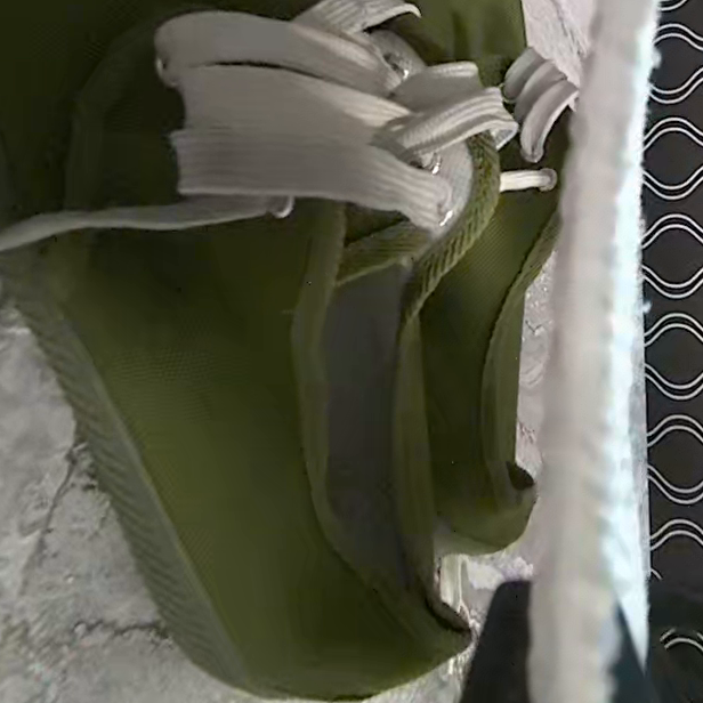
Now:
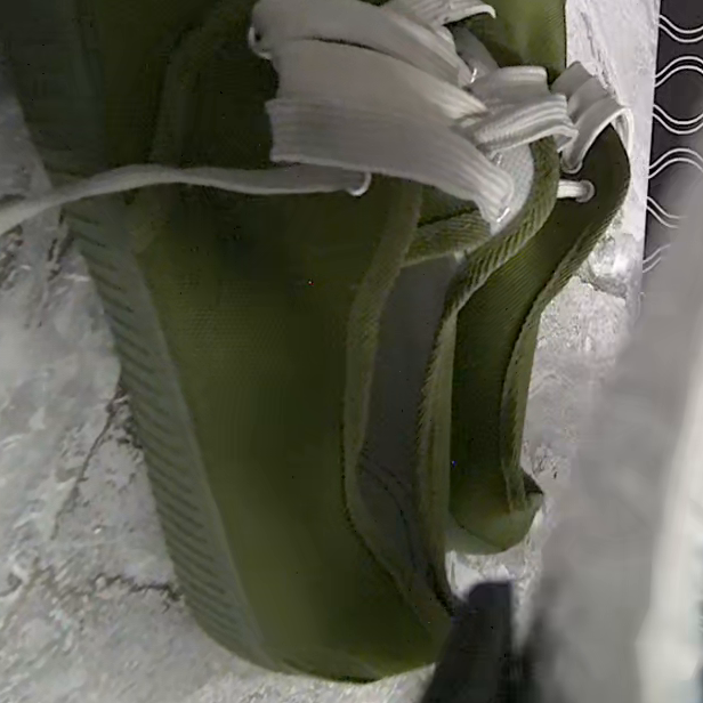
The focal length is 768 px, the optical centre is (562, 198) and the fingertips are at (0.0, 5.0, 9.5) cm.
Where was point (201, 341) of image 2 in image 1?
[142, 383]
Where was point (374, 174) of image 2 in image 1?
[290, 196]
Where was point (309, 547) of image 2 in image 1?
[280, 573]
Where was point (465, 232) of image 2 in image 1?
[403, 241]
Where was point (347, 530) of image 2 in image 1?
[323, 550]
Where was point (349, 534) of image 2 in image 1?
[326, 555]
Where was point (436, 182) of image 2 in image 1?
[355, 198]
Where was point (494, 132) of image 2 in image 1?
[419, 137]
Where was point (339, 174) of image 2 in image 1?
[252, 200]
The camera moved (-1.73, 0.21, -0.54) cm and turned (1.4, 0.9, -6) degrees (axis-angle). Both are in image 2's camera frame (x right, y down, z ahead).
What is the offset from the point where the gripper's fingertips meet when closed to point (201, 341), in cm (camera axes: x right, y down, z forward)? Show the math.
In image 1: (142, 383)
Lens distortion: small
Corrected for the turn = (142, 383) rotated by (-1.4, -0.9, 6) degrees = (105, 358)
Parallax in x = 105 - 201 = -96 px
Pixels from centre = 105 - 562 = -457 px
Depth = (focal length * move right - pixels from centre * move ahead) / parallax = (768 * (-1.73) - (-457) * (-0.54)) / (-96) = (-1328.64 - 246.78) / (-96) = -1575.42 / (-96) = 16.4 cm
Right of the camera: about -7.8 cm
Down from the camera: about 2.9 cm
From the fingertips = (right, down, depth) - fingertips = (-7.8, 2.9, 16.4) - (0.0, 5.0, 9.5) = (-7.8, -2.1, 6.9) cm
Would closing now pinch that exact spot? no
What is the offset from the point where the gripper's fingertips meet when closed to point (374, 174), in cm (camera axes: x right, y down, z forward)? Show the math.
In image 1: (290, 196)
Lens distortion: small
Corrected for the turn = (290, 196) rotated by (-1.4, -0.9, 6) degrees = (277, 186)
Parallax in x = 277 - 374 = -97 px
Pixels from centre = 277 - 562 = -285 px
Depth = (focal length * move right - pixels from centre * move ahead) / parallax = (768 * (-1.73) - (-285) * (-0.54)) / (-97) = (-1328.64 - 153.9) / (-97) = -1482.54 / (-97) = 15.3 cm
Right of the camera = (x - centre x) * depth / focal length = (374 - 562) * 15.3 / 768 = -3.7 cm
Down from the camera = (y - centre y) * depth / focal length = (174 - 198) * 15.3 / 768 = -0.5 cm
From the fingertips = (right, down, depth) - fingertips = (-3.7, -0.5, 15.3) - (0.0, 5.0, 9.5) = (-3.7, -5.5, 5.8) cm
Would closing now pinch that exact spot? no
